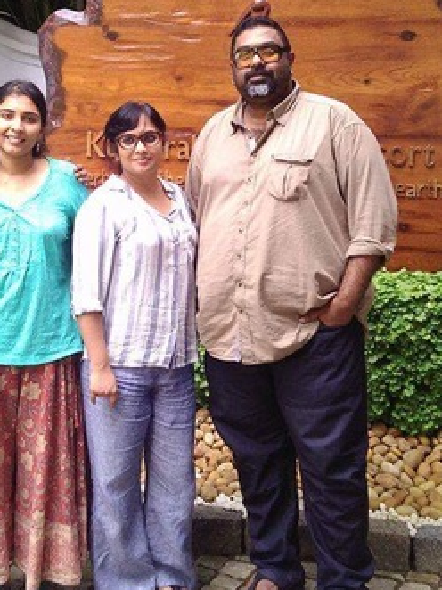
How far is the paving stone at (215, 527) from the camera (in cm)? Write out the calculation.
Edges: (192, 532), (243, 532)
Actual size ≈ 17.4 cm
Size in the image = 243 - 192 = 51 px
Focal length ≈ 1000 px
Depth = focal length × actual size / size in the image = 1000 × 17.4 / 51 = 341.2 cm
